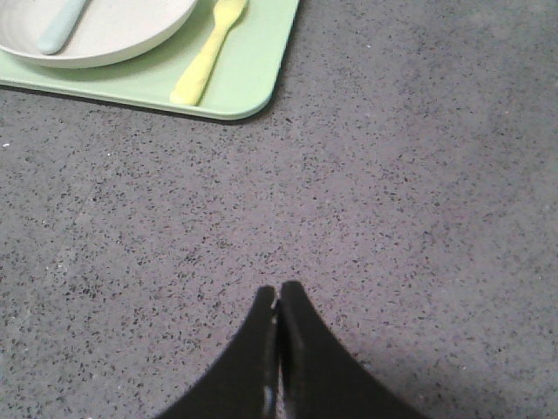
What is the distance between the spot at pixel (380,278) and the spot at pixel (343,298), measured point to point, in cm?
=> 3
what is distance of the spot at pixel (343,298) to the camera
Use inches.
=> 10
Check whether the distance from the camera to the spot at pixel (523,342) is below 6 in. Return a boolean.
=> False
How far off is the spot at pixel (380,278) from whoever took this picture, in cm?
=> 26
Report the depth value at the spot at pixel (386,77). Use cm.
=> 36
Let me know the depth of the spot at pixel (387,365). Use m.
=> 0.24
